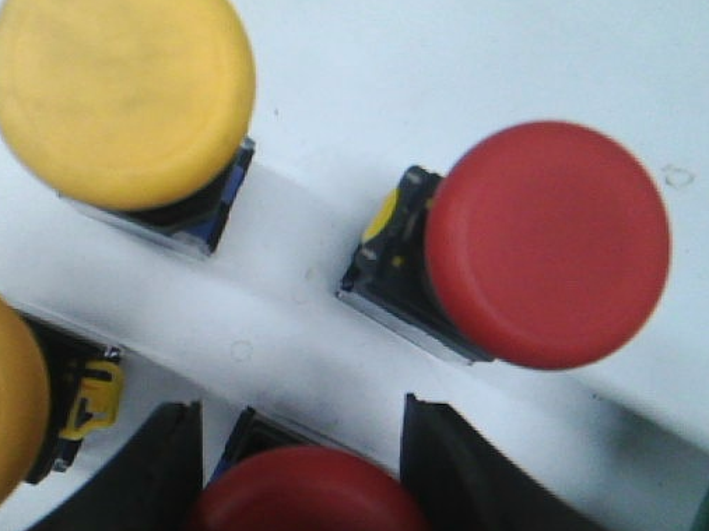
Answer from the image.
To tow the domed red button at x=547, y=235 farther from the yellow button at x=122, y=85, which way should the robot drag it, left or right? right
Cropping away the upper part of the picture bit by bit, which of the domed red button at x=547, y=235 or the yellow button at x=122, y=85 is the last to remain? the domed red button
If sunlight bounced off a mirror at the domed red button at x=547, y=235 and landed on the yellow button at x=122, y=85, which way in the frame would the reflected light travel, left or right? left
